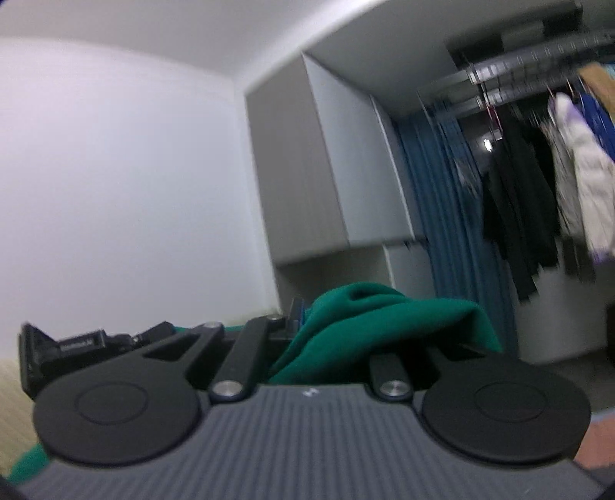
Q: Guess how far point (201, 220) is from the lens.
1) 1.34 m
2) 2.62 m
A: 1
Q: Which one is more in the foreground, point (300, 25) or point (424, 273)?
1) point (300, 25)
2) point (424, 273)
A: 1
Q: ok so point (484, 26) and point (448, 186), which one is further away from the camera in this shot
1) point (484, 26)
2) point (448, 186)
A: 2
